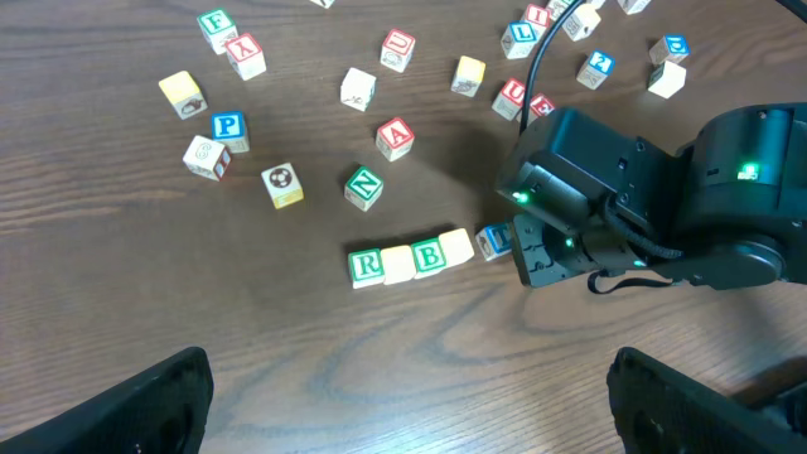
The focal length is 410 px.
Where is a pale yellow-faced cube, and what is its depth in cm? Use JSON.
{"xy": [178, 86], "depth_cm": 41.3}
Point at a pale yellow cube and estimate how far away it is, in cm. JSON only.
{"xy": [396, 256], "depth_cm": 39.6}
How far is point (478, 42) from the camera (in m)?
0.533
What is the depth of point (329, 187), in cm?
43.9
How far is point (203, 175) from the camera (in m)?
0.411
